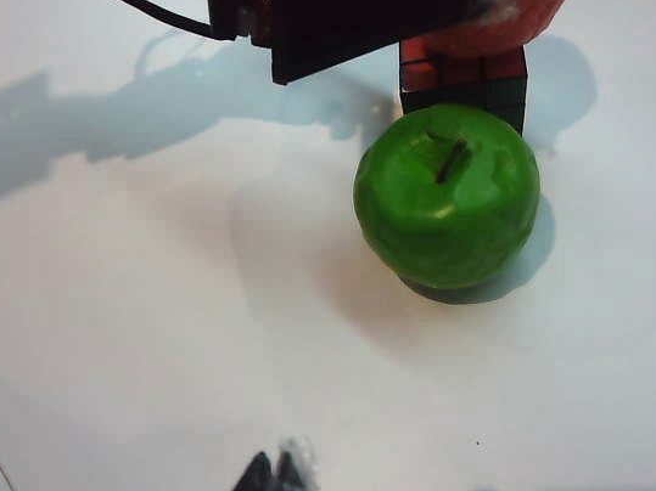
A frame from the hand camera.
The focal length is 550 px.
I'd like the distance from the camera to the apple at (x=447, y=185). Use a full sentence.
Relative to the camera, the apple at (x=447, y=185) sits at a depth of 22.1cm.
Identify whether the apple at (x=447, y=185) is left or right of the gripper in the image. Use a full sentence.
Measured against the claw, the apple at (x=447, y=185) lies right.
